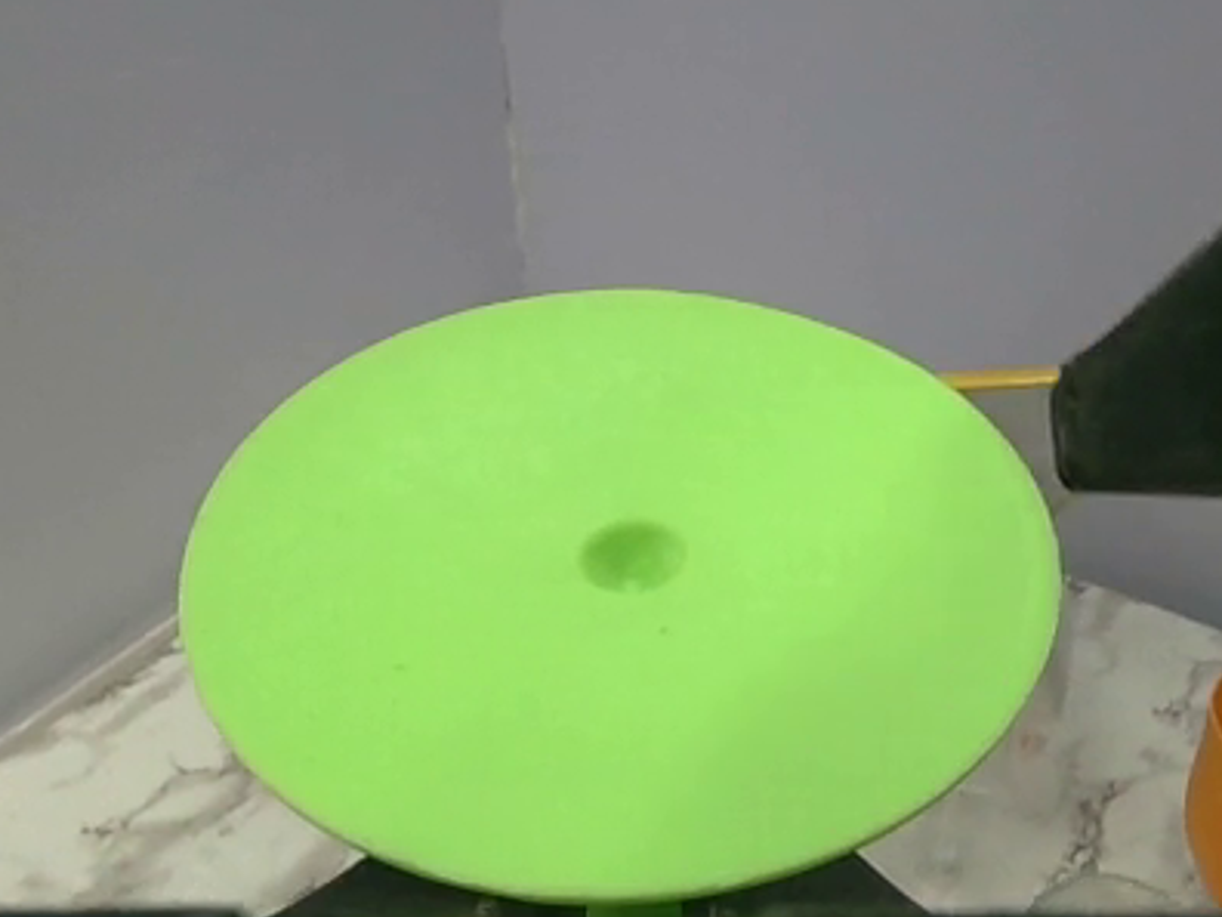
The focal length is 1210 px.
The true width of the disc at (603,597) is 7 centimetres.
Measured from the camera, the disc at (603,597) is 10 centimetres away.
